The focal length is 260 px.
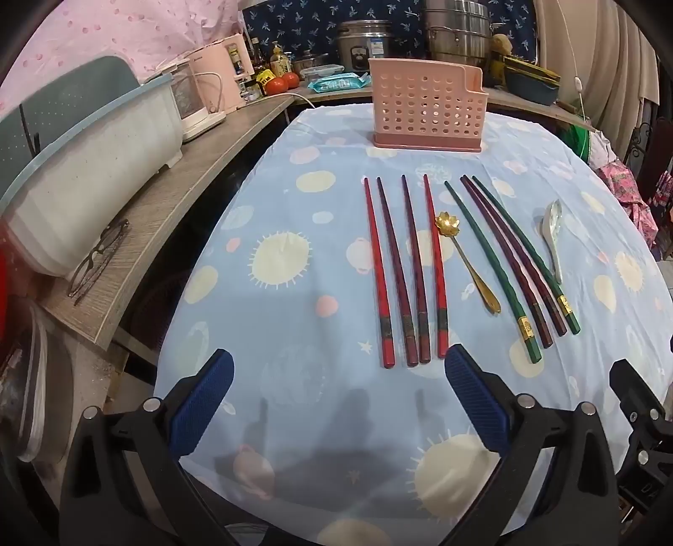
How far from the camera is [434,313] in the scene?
19.3 centimetres

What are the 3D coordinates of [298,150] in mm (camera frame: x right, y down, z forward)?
(-66, -207, 401)

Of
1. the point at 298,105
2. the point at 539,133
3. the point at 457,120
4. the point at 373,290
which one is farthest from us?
the point at 298,105

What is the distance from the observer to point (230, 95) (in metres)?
0.578

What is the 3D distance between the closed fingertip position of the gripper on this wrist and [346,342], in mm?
62

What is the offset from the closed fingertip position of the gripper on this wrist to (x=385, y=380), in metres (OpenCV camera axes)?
(0.034, 0.040, 0.036)

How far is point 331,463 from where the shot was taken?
0.136 m

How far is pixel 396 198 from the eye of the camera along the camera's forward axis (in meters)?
0.289

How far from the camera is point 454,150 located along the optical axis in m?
0.353

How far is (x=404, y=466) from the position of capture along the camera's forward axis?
12.7cm

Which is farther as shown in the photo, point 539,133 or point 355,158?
point 539,133

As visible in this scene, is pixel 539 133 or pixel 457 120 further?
pixel 539 133

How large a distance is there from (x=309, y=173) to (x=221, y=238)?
154mm

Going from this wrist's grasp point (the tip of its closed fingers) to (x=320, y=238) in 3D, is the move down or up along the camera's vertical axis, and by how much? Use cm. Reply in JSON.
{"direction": "up", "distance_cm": 7.0}

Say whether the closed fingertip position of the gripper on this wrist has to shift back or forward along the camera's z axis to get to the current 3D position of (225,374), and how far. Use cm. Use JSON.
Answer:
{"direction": "back", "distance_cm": 2.8}

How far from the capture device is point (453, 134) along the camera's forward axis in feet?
1.108

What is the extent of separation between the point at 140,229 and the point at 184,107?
47.8 centimetres

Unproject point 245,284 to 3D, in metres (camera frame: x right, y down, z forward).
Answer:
(-0.088, 0.011, 0.238)

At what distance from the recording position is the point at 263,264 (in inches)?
9.88

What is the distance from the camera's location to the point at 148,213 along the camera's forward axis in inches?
11.13

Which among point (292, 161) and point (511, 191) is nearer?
point (511, 191)

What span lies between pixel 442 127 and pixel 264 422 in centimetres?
43.2

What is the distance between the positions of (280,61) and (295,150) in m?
0.867

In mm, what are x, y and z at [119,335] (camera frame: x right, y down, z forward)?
(-270, 78, 229)

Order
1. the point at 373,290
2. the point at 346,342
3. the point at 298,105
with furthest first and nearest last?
the point at 298,105, the point at 373,290, the point at 346,342

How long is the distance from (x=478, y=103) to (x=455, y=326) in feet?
1.133

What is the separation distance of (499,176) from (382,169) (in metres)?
0.174
